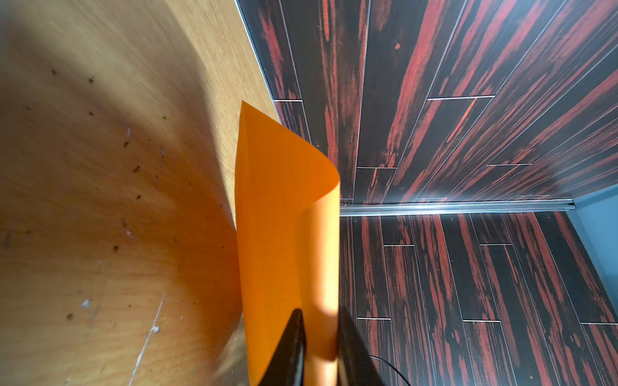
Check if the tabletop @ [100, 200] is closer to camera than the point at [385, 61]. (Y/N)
Y

